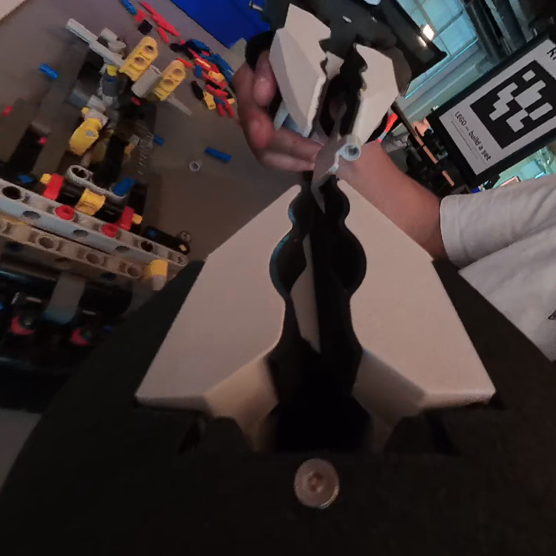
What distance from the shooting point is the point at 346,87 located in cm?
17.9

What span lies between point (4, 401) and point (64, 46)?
0.714 feet

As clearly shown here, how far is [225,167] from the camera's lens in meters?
0.299

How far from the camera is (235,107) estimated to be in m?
0.375

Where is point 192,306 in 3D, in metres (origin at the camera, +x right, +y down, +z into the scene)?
(-0.019, 0.005, 0.087)

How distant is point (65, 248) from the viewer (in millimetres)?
147

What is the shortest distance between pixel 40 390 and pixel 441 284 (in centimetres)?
12.4

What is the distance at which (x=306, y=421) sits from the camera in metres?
0.209

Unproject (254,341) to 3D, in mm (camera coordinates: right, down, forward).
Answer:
(-4, 12, 78)

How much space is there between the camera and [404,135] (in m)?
4.090

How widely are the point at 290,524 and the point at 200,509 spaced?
0.039 ft

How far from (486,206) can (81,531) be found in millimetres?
440

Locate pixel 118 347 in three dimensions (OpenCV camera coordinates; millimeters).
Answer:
(-31, 13, 80)

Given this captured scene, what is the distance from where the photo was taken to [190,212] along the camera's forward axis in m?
0.239

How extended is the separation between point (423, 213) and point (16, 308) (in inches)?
14.66

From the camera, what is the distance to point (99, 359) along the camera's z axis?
7.8cm

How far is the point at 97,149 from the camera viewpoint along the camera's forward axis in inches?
6.91

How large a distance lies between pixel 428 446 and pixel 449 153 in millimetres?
834
